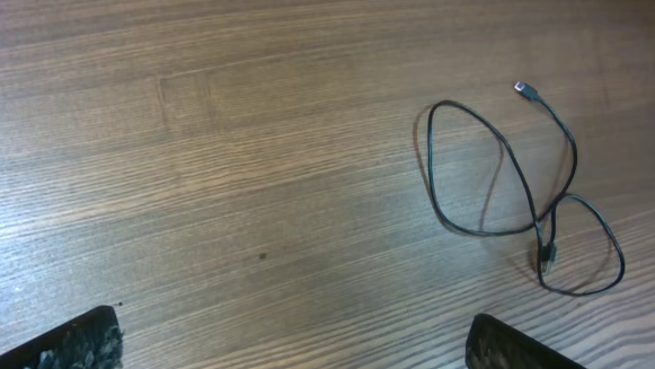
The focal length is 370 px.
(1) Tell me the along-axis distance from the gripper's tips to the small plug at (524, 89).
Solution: 323 mm.
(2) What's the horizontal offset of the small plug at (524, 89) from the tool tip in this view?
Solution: Right by 238 mm.
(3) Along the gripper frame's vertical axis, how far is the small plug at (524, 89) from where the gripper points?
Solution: Up by 8 mm.
